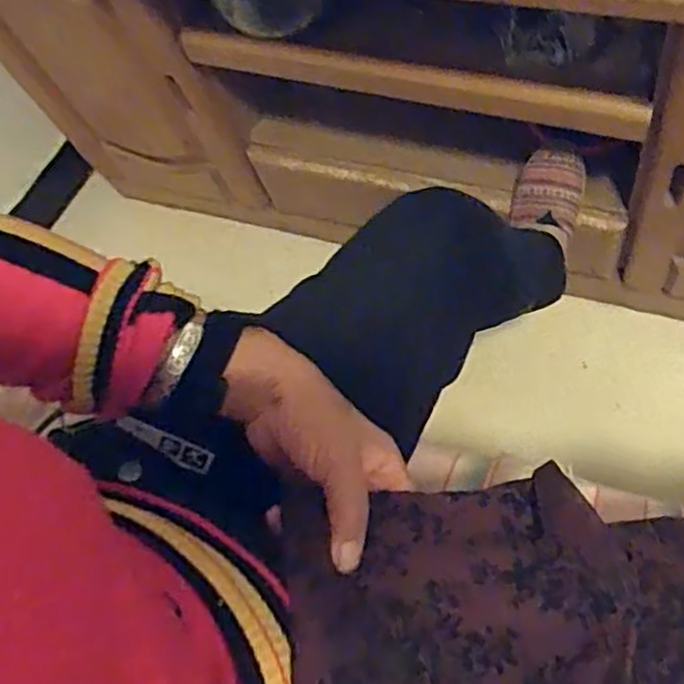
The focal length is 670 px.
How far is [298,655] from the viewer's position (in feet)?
1.153

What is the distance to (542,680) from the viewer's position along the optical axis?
36.8 centimetres

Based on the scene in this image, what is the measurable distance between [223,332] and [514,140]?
70.6 centimetres

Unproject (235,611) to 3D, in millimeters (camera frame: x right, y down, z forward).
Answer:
(-43, 120, 368)

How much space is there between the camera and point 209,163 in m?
1.136

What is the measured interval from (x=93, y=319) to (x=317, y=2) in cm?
50.1

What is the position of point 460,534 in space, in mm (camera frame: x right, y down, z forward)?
(72, 105, 404)

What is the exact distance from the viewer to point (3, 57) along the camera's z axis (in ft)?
3.603

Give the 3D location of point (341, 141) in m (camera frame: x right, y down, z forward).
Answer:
(0.001, -0.316, 1.026)

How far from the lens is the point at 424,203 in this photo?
1.724ft

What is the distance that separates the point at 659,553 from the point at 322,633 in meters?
0.196

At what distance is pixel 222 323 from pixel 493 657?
0.233 m

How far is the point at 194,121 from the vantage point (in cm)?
103.1

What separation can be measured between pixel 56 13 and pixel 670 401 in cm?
104.3

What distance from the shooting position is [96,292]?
1.269 ft

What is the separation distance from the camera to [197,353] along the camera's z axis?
40.9 cm

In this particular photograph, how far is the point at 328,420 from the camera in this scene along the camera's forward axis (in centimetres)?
42.0

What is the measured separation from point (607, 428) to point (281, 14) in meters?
0.759
